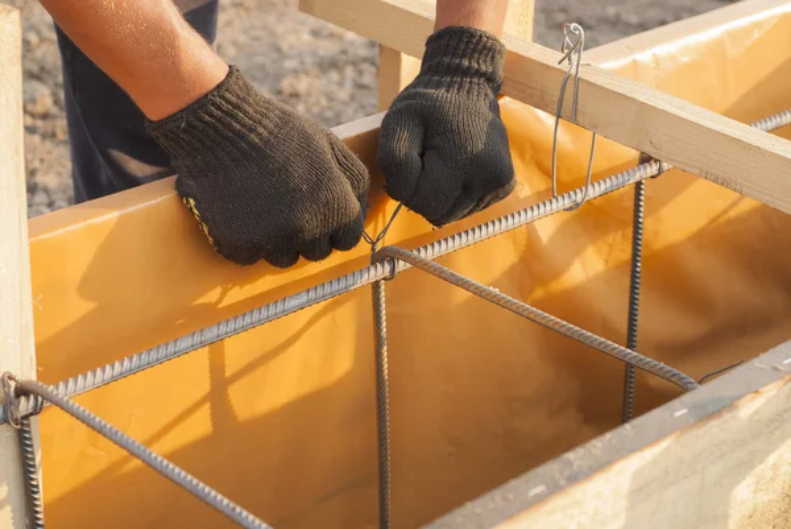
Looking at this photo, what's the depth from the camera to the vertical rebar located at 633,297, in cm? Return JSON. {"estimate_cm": 148}
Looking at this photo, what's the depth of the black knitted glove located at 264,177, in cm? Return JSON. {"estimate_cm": 123}
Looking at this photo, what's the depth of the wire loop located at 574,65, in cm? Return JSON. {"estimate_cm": 137}
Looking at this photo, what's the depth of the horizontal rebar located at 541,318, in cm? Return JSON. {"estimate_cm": 127}
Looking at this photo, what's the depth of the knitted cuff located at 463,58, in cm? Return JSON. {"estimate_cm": 135}
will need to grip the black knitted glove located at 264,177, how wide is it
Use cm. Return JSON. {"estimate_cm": 12}
